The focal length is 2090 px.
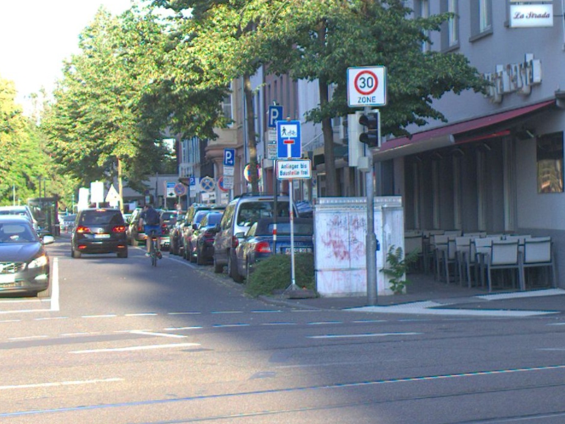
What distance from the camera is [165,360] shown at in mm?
20136

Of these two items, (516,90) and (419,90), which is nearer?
(419,90)

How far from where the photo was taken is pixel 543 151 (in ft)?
122

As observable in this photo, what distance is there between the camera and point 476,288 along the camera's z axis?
3633cm

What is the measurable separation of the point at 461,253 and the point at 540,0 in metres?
7.50

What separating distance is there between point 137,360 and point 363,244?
593 inches

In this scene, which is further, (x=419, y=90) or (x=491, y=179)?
(x=491, y=179)

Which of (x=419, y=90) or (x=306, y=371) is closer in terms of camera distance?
(x=306, y=371)

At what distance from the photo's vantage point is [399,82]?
32207mm

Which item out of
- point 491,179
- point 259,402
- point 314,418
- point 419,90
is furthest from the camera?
point 491,179

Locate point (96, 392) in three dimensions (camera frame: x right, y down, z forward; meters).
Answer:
(-1.47, 1.42, 16.54)

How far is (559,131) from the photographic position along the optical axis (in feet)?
119

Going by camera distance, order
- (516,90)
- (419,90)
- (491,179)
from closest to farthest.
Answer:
(419,90), (516,90), (491,179)

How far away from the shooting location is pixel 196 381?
17.4 metres

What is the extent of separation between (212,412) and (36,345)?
8.57 meters

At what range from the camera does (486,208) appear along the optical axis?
42617mm

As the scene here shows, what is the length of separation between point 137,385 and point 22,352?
17.7 ft

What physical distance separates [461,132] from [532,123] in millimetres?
3929

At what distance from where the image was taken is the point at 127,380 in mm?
17710

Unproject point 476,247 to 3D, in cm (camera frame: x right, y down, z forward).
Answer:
(352, 63, 3814)

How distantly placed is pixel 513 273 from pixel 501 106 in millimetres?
5026

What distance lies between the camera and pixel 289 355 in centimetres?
2052

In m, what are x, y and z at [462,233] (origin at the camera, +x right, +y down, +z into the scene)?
(3.46, 0.41, 40.30)
